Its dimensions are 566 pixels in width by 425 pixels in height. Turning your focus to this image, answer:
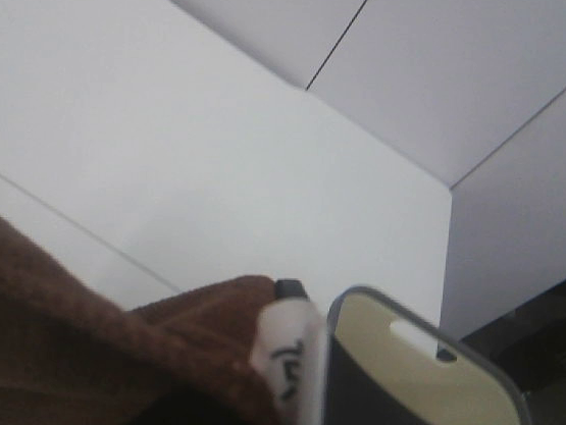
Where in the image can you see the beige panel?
[412, 368]

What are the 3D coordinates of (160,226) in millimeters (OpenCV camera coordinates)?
(-151, 18, 628)

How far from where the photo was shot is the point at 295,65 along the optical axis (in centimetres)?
93.3

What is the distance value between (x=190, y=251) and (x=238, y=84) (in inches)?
14.79

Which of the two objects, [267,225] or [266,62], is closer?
[267,225]

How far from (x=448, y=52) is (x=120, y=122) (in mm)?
528

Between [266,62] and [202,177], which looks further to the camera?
[266,62]

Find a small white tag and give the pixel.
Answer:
(284, 364)

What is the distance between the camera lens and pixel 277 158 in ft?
2.695

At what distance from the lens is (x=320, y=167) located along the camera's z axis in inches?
33.94

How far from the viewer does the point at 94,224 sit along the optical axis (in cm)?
58.6

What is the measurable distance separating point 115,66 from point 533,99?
2.169ft

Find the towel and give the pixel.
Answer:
[55,347]

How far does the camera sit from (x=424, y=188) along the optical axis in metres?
0.977

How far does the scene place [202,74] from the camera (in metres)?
0.851

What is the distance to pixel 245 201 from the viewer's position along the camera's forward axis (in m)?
0.721

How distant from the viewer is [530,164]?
0.902m

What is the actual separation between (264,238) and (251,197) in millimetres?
72

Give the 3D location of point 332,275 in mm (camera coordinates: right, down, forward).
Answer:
(69, 88, 718)
